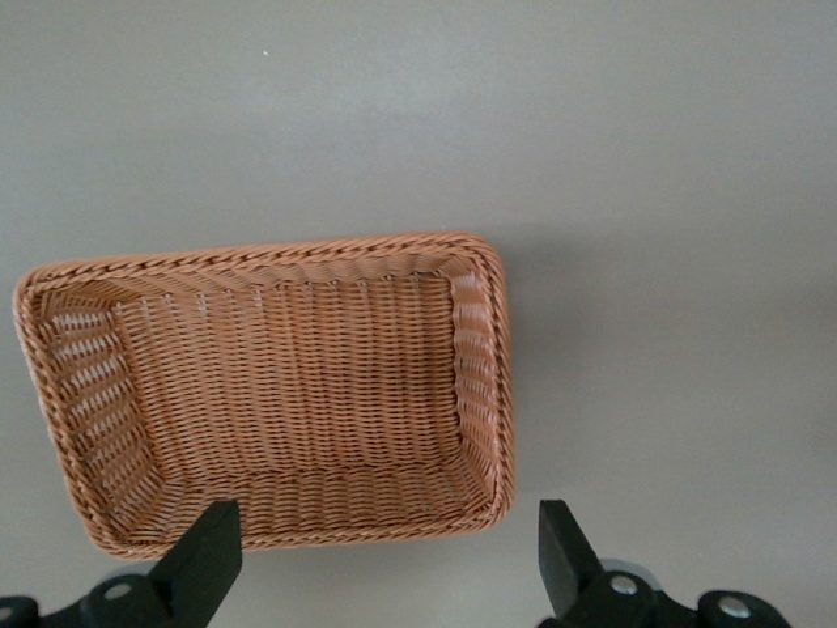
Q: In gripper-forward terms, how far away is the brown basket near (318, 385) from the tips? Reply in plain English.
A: For the fingertips to be even with the brown basket near (318, 385), the arm must advance 10.3 inches.
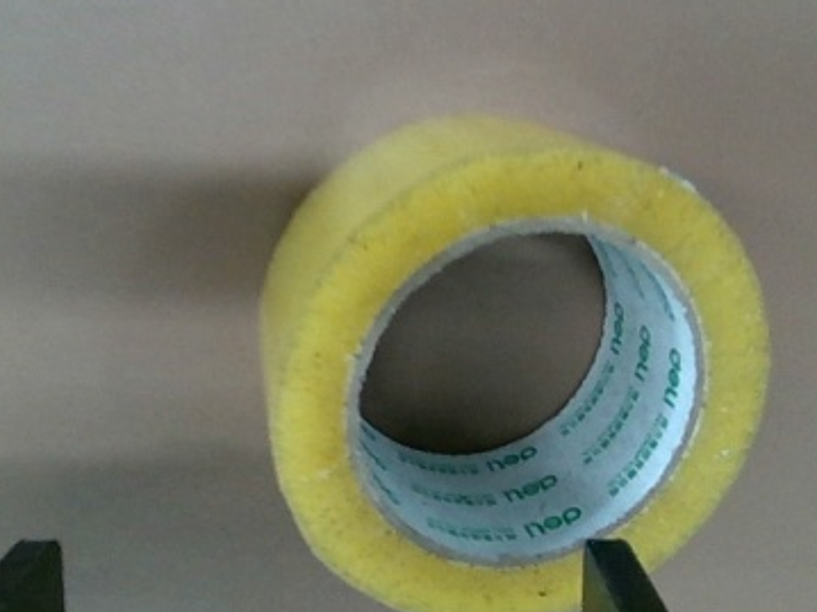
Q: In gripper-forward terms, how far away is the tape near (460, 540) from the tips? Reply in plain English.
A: For the fingertips to be even with the tape near (460, 540), the arm must advance 0.9 inches.
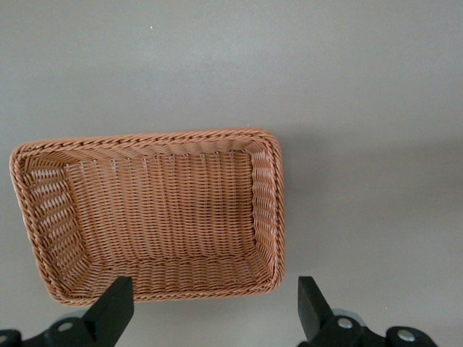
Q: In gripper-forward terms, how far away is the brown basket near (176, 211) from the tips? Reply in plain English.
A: For the fingertips to be even with the brown basket near (176, 211), the arm must advance 10.4 inches.
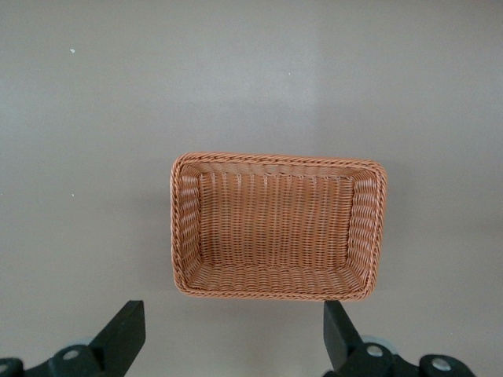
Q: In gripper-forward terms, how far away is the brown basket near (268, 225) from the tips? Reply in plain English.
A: For the fingertips to be even with the brown basket near (268, 225), the arm must advance 14.9 inches.
